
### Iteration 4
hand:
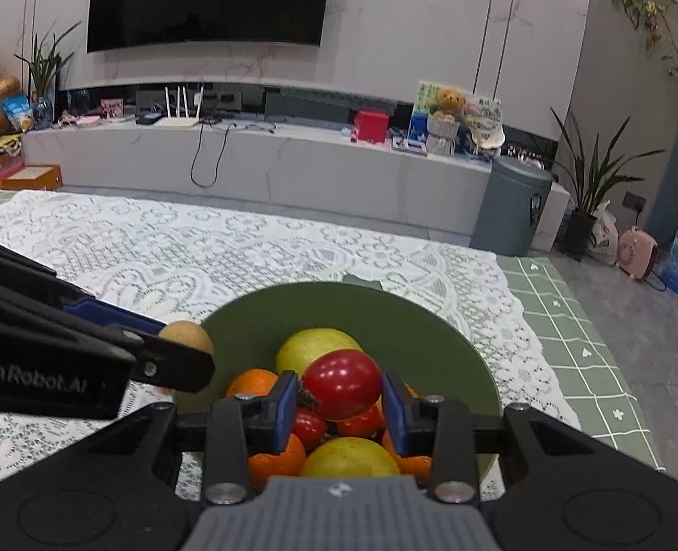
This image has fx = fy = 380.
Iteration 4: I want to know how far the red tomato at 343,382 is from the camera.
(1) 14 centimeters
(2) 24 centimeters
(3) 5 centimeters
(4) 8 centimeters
(1)

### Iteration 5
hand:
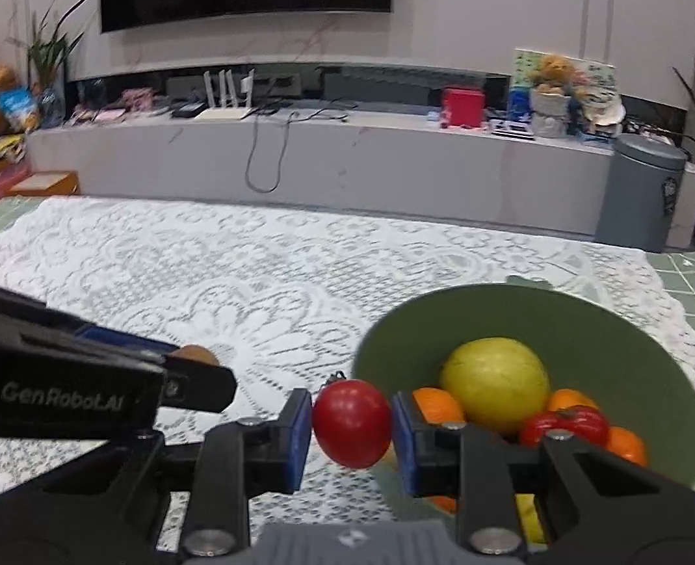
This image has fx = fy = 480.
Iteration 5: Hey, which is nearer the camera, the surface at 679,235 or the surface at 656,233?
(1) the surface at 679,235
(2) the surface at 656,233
(2)
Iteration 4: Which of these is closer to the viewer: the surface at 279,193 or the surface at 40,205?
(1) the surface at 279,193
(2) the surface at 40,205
(2)
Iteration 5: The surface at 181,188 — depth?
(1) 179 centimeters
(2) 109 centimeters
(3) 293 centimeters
(1)
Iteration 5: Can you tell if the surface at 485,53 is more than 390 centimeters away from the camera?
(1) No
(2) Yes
(1)
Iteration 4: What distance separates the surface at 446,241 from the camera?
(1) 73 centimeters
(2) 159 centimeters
(2)
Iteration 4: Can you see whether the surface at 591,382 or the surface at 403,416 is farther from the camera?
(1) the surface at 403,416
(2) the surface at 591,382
(2)
